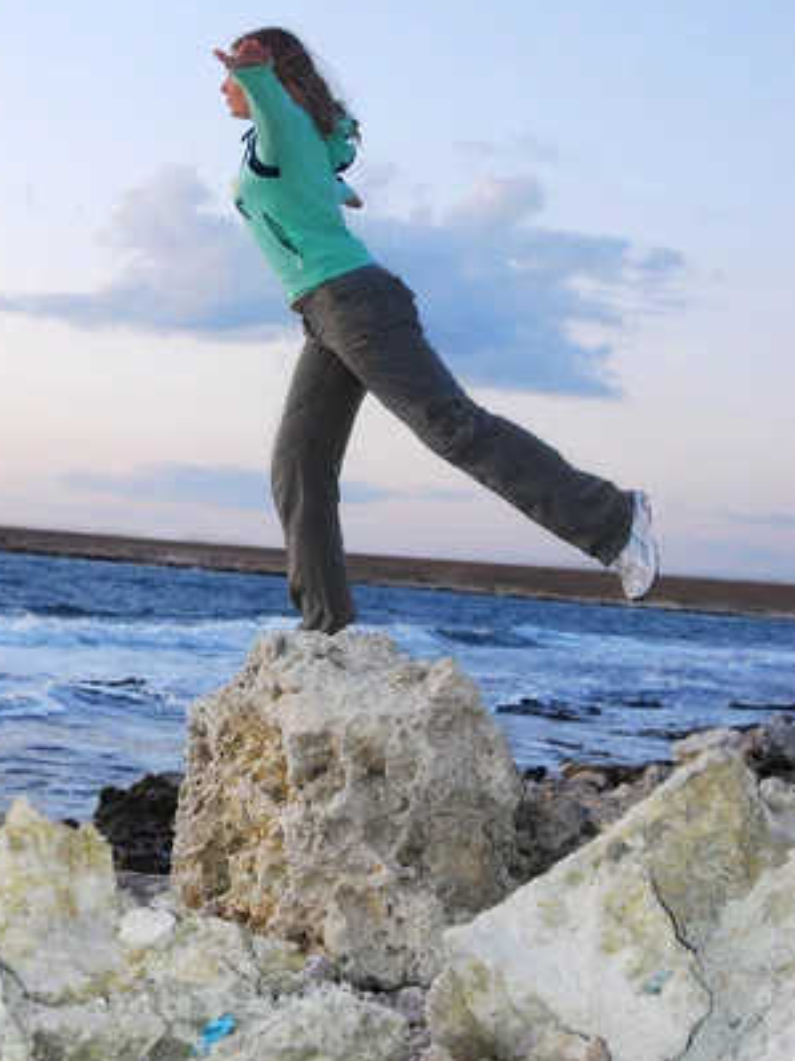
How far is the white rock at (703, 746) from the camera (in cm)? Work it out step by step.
Edge pixels: (672, 751), (744, 735)
True span ≈ 24.5 cm
Span in the image = √((744 − 672)² + (751 − 735)²) = 74 px
Focal length ≈ 1700 px
Distance from the camera = focal length × true span / span in the image = 1700 × 24.5 / 74 = 562.8 cm
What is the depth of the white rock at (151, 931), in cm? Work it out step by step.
Edge pixels: (118, 928), (174, 928)
True span ≈ 8.3 cm
Span in the image = 174 − 118 = 56 px
Distance from the camera = focal length × true span / span in the image = 1700 × 8.3 / 56 = 252.0 cm
